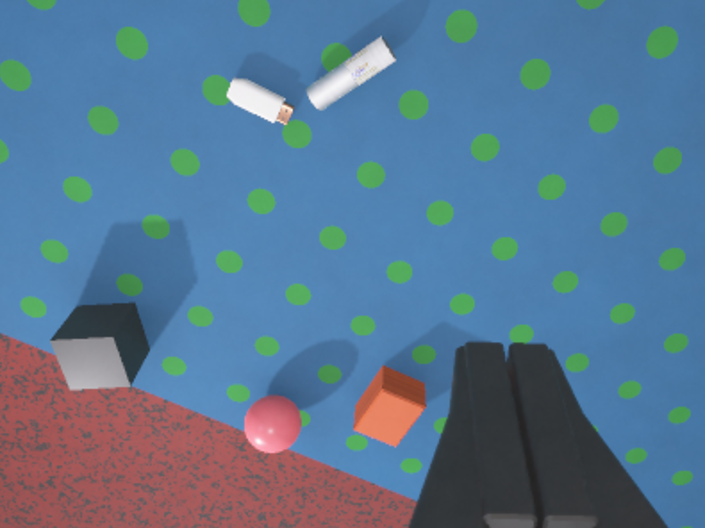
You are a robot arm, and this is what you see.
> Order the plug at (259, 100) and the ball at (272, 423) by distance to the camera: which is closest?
the plug
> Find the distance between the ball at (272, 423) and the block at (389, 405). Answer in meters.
0.081 m
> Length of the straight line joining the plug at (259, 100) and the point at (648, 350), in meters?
0.308 m
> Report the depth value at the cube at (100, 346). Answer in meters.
0.415 m
